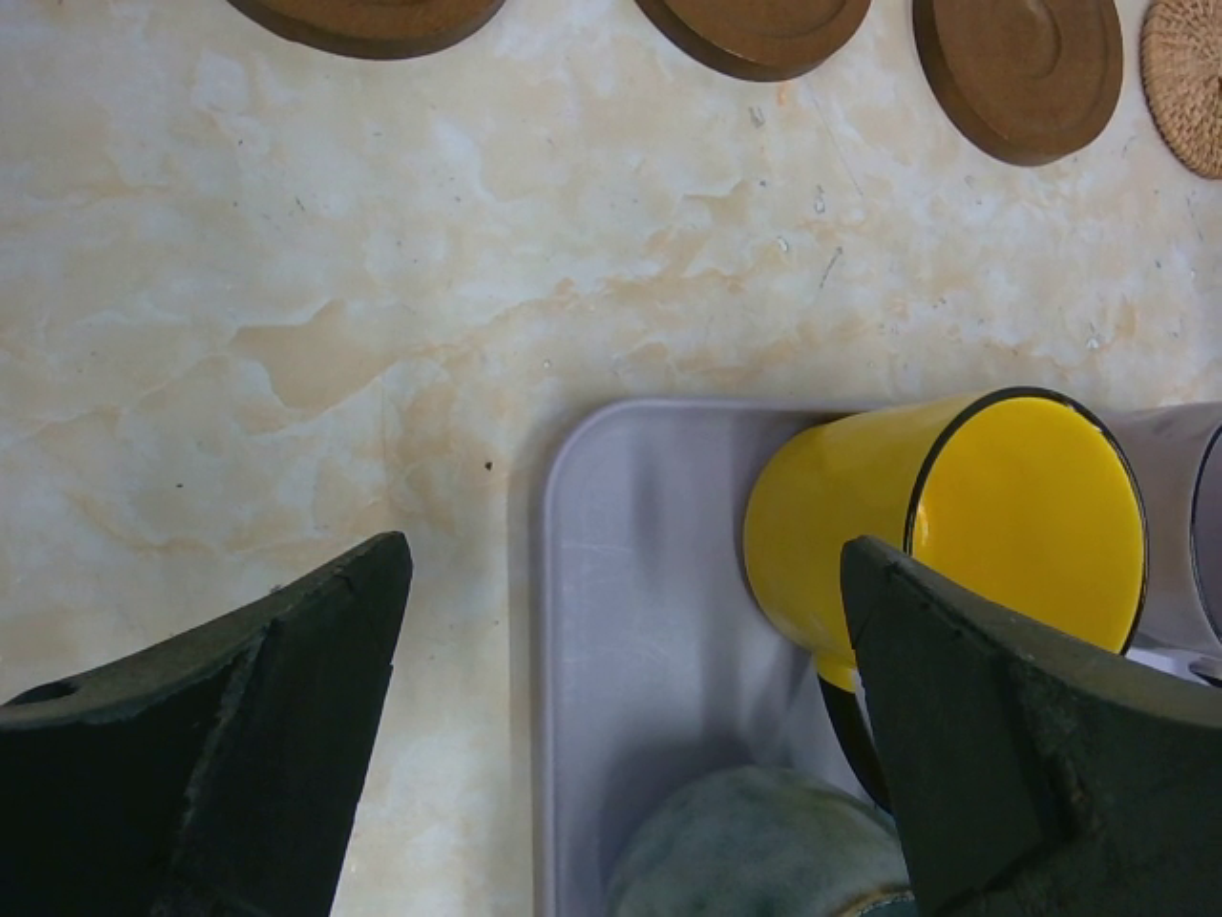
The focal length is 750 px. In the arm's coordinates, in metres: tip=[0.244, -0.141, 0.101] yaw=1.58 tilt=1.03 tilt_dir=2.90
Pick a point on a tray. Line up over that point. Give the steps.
Tray: pixel (669, 679)
Going straight down, the gripper lands at: (520, 551)
Error right in the picture ≈ 0.051 m
Error up in the picture ≈ -0.041 m
Picture right, in the arm's axes = (cos(yaw), sin(yaw)) = (cos(1.58), sin(1.58)) = (-0.009, 1.000)
Picture up, in the arm's axes = (-sin(yaw), cos(yaw)) = (-1.000, -0.009)
Move = error right * picture right + error up * picture up = 0.051 * (-0.009, 1.000) + (-0.041) * (-1.000, -0.009) = (0.041, 0.051) m
New position = tip + move = (0.244, -0.141) + (0.041, 0.051) = (0.285, -0.090) m
Distance to move = sqrt(0.041^2 + 0.051^2) = 0.065 m
Lined up before the move (within 0.02 m)? 0.065 >= 0.02, so no
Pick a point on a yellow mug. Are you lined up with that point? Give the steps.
Yellow mug: pixel (1003, 488)
Going straight down, the gripper lands at: (520, 551)
Error right in the picture ≈ 0.147 m
Error up in the picture ≈ 0.020 m
Picture right, in the arm's axes = (cos(yaw), sin(yaw)) = (cos(1.58), sin(1.58)) = (-0.009, 1.000)
Picture up, in the arm's axes = (-sin(yaw), cos(yaw)) = (-1.000, -0.009)
Move = error right * picture right + error up * picture up = 0.147 * (-0.009, 1.000) + 0.020 * (-1.000, -0.009) = (-0.021, 0.147) m
New position = tip + move = (0.244, -0.141) + (-0.021, 0.147) = (0.223, 0.006) m
Distance to move = sqrt((-0.021)^2 + 0.147^2) = 0.148 m
Lined up (within 0.02 m)? 0.148 >= 0.02, so no
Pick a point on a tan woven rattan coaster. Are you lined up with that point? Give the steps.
Tan woven rattan coaster: pixel (1180, 33)
Going straight down, the gripper lands at: (520, 551)
Error right in the picture ≈ 0.320 m
Error up in the picture ≈ 0.247 m
Picture right, in the arm's axes = (cos(yaw), sin(yaw)) = (cos(1.58), sin(1.58)) = (-0.009, 1.000)
Picture up, in the arm's axes = (-sin(yaw), cos(yaw)) = (-1.000, -0.009)
Move = error right * picture right + error up * picture up = 0.320 * (-0.009, 1.000) + 0.247 * (-1.000, -0.009) = (-0.250, 0.318) m
New position = tip + move = (0.244, -0.141) + (-0.250, 0.318) = (-0.006, 0.177) m
Distance to move = sqrt((-0.250)^2 + 0.318^2) = 0.405 m
Lined up (within 0.02 m)? 0.405 >= 0.02, so no
